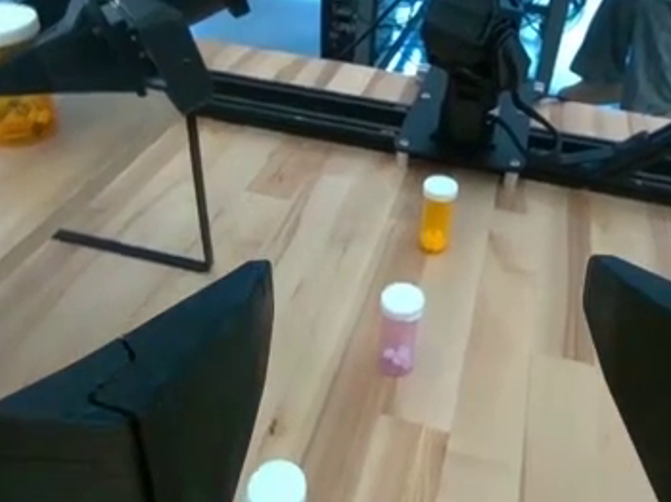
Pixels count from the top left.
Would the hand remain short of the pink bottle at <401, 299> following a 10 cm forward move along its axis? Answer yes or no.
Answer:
Yes.
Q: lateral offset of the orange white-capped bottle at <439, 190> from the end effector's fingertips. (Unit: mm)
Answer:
It comes to 41 mm to the right.
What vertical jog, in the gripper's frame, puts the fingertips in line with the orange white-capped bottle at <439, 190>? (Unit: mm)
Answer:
It's 119 mm down in the gripper's frame.
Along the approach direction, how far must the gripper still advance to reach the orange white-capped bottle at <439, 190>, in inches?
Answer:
Roughly 14.0 in.
